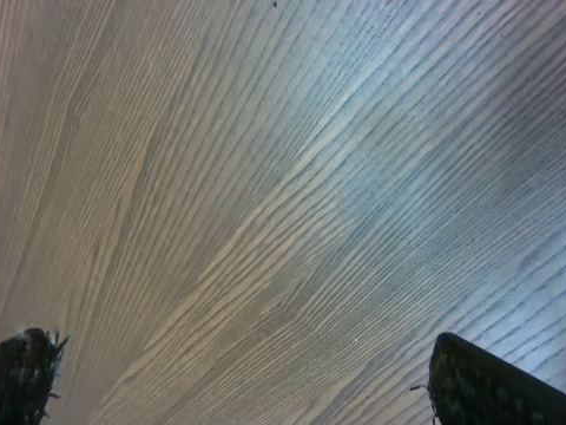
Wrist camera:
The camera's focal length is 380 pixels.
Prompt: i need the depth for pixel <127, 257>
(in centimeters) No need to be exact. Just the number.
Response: 41

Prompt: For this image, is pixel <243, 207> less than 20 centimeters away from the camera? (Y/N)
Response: N.

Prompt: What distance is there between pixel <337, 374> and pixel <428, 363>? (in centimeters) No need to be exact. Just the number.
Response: 8

